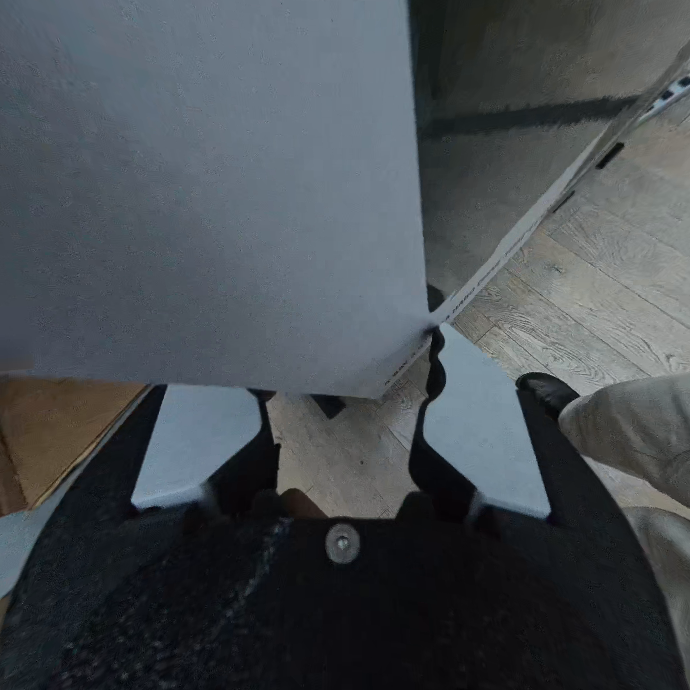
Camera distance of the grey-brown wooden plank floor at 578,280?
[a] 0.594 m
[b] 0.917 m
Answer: b
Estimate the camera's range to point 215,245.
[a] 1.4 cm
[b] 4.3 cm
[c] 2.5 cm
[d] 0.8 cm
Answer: b
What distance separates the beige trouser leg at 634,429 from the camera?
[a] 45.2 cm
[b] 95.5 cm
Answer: a
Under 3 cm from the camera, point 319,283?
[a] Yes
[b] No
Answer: b
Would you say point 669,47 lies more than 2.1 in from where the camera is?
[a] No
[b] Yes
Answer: b
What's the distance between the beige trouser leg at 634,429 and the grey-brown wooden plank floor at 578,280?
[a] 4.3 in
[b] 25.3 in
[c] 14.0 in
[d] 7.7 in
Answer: b
